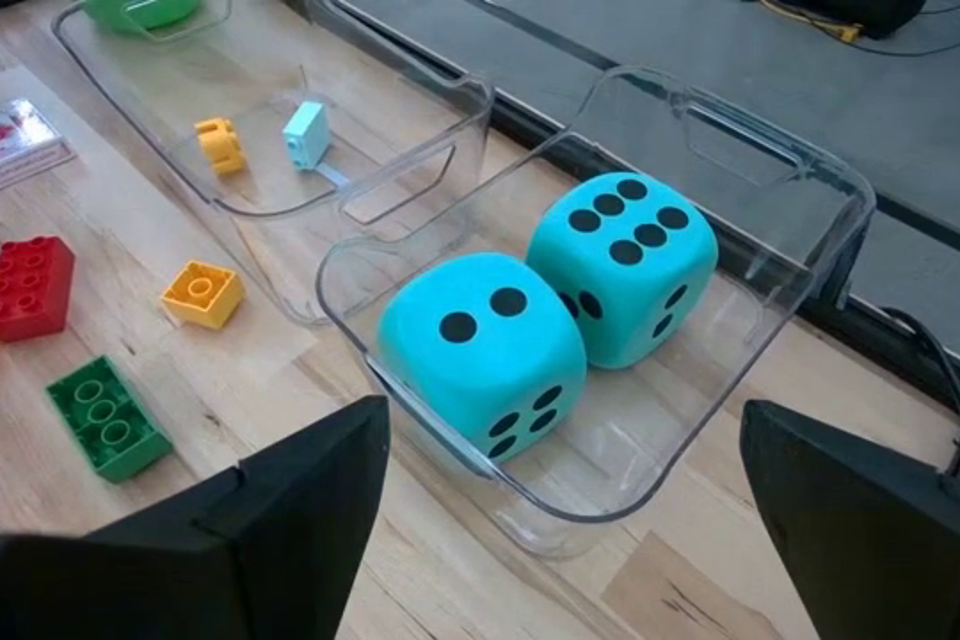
### With the gripper opened to 3.7 inches, will the yellow-orange block @ [203, 296] fit between the fingers? (Y/N)
Y.

